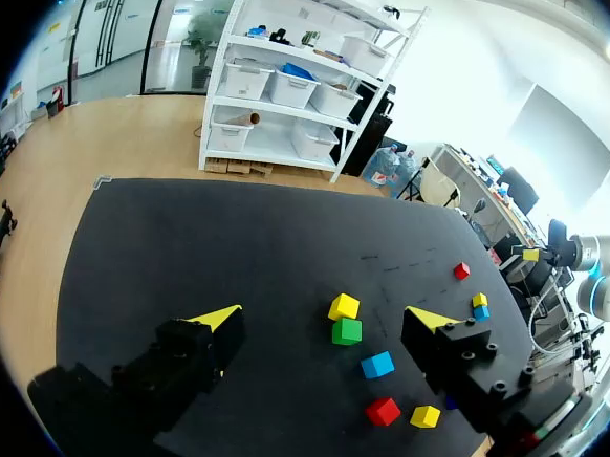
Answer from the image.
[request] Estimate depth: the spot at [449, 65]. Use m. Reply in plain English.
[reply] The picture puts the spot at [449, 65] at a depth of 1.61 metres.
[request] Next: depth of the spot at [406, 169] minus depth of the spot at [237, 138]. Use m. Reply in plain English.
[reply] The camera's distance to the spot at [406, 169] is greater than its distance to the spot at [237, 138] by 0.56 metres.
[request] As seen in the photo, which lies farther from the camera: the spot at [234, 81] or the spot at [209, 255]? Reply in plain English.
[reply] Seen from the camera, of the spot at [234, 81] and the spot at [209, 255] the further one is the spot at [234, 81].
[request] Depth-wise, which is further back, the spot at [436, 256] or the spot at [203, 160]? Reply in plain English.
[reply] Ranking the spot at [436, 256] and the spot at [203, 160] by depth, the farther comes out as the spot at [203, 160].
